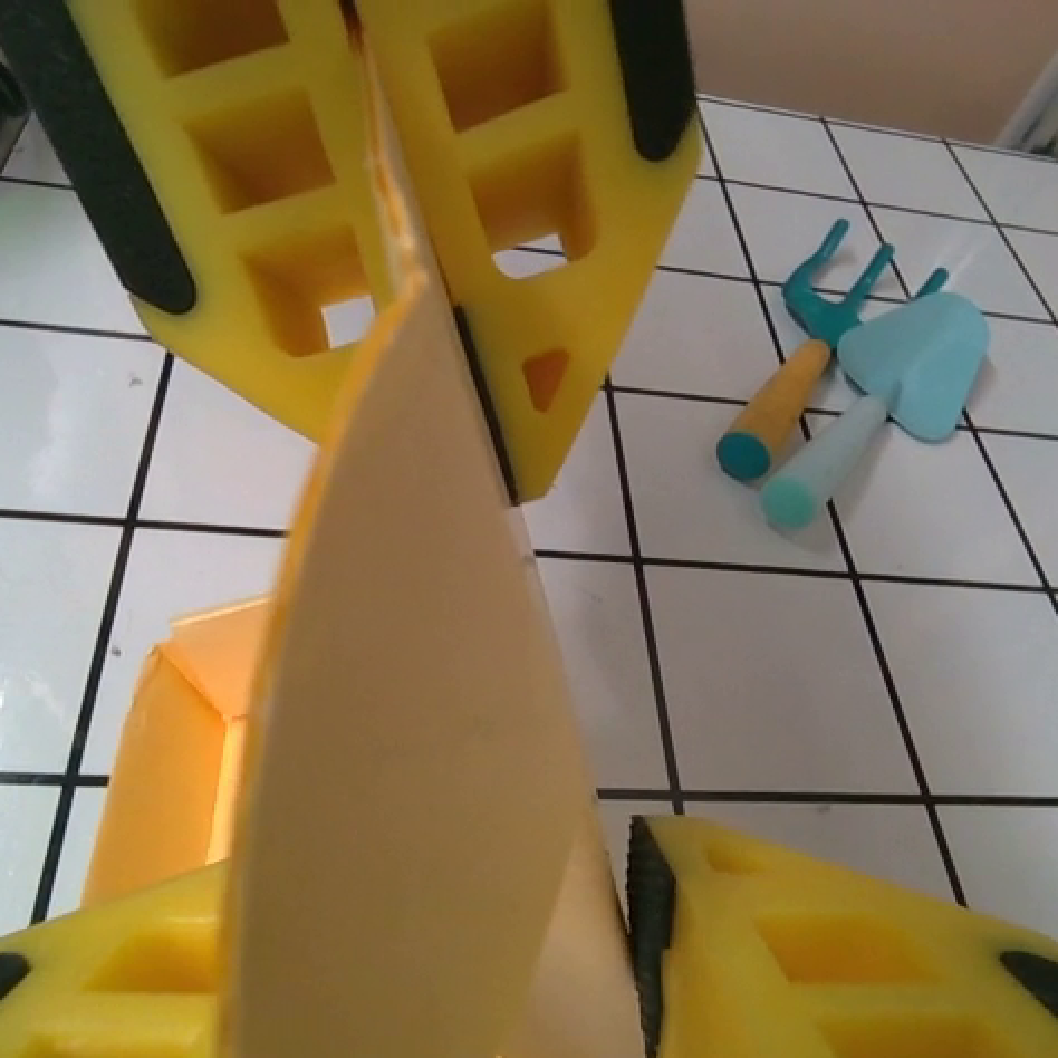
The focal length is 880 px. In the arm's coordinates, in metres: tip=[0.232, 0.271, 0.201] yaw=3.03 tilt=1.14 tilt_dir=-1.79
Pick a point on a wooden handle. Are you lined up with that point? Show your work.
Wooden handle: pixel (766, 422)
Spot straight below the gripper: (510, 870)
Offset right in the picture ≈ 0.160 m
Offset up in the picture ≈ 0.255 m
Picture right, in the arm's axes = (cos(yaw), sin(yaw)) = (cos(3.03), sin(3.03)) = (-0.994, 0.111)
Picture up, in the arm's axes = (-sin(yaw), cos(yaw)) = (-0.111, -0.994)
Move = offset right × picture right + offset up × picture up = 0.160 × (-0.994, 0.111) + 0.255 × (-0.111, -0.994) = (-0.187, -0.236) m
Goal = tip + move = (0.232, 0.271) + (-0.187, -0.236) = (0.045, 0.035) m
Length of the move = √((-0.187)² + (-0.236)²) = 0.301 m
Lined up (within 0.02 m)? 0.301 ≥ 0.02, so no
